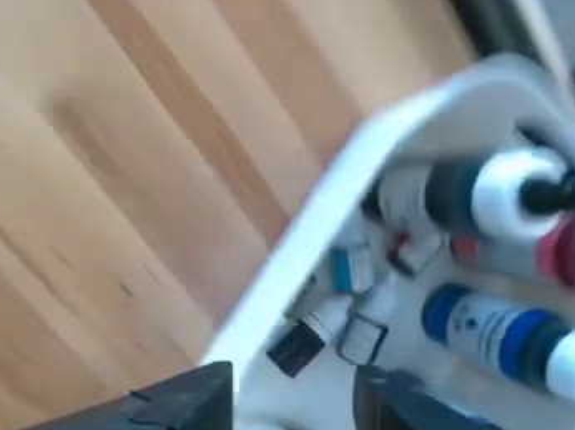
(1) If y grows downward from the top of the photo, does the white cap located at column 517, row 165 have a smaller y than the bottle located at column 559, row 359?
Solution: yes
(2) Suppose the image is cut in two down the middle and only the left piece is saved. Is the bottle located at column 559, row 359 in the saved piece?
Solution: no
